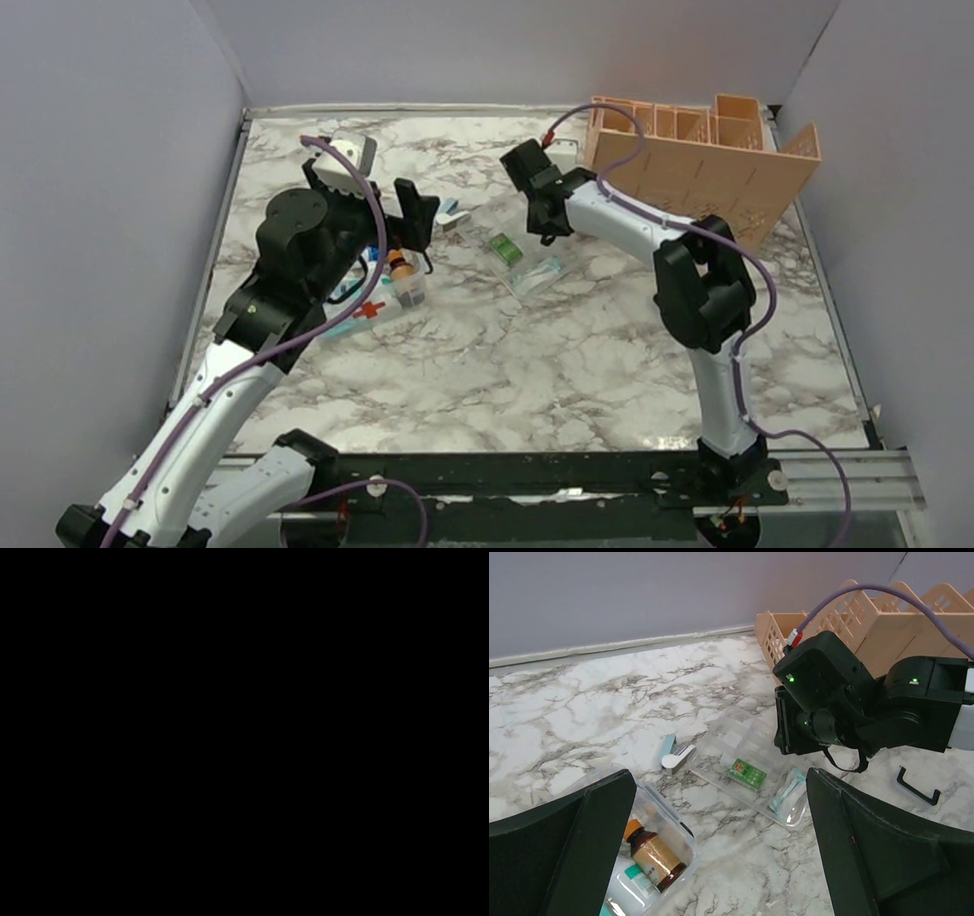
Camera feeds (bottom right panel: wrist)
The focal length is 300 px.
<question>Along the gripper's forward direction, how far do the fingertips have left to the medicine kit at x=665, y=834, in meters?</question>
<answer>Along the gripper's pointing direction, the medicine kit at x=665, y=834 lies ahead of the fingertips by 0.073 meters.</answer>
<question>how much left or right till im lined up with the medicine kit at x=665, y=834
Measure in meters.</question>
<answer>The side offset from the fingertips to the medicine kit at x=665, y=834 works out to 0.084 meters to the left.</answer>
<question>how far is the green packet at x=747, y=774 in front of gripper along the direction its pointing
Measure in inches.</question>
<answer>The forward distance from the fingertips along the tool axis to the green packet at x=747, y=774 is 7.3 inches.</answer>
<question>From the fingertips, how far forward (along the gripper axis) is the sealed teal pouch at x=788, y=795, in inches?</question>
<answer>In the gripper's forward direction, the gap from the tips to the sealed teal pouch at x=788, y=795 measures 6.3 inches.</answer>
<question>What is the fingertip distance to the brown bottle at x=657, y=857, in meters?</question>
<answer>Measured from the fingertips, the brown bottle at x=657, y=857 is 0.276 meters away.</answer>
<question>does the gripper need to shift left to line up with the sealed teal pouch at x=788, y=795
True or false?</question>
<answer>false</answer>
